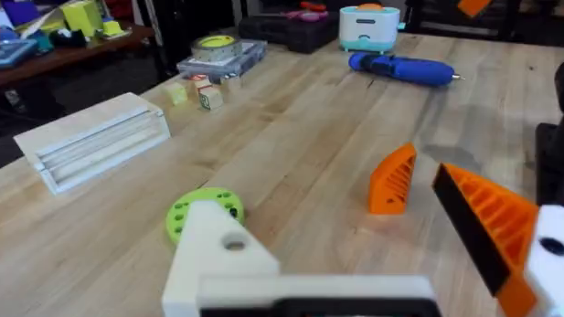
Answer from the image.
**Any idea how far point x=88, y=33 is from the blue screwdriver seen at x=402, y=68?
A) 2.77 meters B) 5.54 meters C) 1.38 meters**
C)

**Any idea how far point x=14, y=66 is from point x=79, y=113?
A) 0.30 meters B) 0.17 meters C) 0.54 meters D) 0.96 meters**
D)

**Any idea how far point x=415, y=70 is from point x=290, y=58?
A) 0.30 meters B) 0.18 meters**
A)

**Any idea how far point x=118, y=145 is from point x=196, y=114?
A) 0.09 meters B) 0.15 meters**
B)

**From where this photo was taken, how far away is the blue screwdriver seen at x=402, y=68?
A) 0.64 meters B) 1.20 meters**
A)

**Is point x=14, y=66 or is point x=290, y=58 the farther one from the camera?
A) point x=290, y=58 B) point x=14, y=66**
B)

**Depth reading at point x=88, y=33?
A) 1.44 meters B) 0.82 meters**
A)

